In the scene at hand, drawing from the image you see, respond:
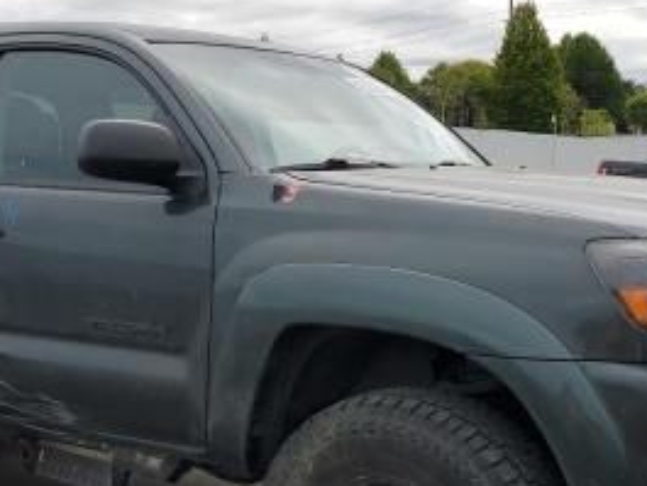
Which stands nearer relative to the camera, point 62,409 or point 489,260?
point 489,260

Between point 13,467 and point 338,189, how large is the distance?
121 inches

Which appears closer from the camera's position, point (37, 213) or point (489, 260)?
point (489, 260)

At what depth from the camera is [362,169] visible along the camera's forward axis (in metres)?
3.82

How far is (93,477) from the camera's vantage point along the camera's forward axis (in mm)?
3884

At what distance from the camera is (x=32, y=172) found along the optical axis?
402 centimetres

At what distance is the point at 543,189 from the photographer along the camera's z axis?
11.6ft

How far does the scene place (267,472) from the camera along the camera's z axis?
3.52 meters

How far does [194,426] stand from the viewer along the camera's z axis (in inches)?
139

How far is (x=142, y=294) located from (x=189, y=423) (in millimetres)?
405

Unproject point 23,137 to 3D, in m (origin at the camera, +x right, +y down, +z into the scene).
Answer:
(-1.00, -0.35, 4.10)

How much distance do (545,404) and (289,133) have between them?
4.38 feet

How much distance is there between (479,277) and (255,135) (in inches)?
38.6

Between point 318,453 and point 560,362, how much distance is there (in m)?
0.70

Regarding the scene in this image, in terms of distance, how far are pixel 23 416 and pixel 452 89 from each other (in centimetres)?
7380

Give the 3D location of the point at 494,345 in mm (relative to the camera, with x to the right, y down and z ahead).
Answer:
(412, 249, 3002)

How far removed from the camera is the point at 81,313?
373cm

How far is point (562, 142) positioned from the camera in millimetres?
43859

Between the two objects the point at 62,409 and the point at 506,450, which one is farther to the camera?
the point at 62,409

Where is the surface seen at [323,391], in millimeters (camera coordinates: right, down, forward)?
(0, 439, 3621)

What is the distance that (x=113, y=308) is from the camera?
12.0 feet
